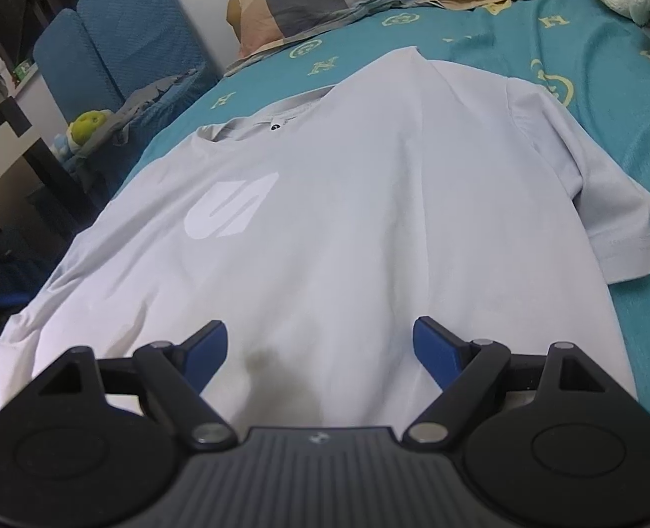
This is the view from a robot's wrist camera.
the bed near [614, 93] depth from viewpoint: 23.0 centimeters
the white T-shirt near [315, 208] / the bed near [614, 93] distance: 28.9 centimeters
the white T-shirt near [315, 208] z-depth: 24.0 centimeters
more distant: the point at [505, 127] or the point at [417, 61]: The point at [417, 61]
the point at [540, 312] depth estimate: 12.5 centimeters
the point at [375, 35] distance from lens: 52.1 centimeters
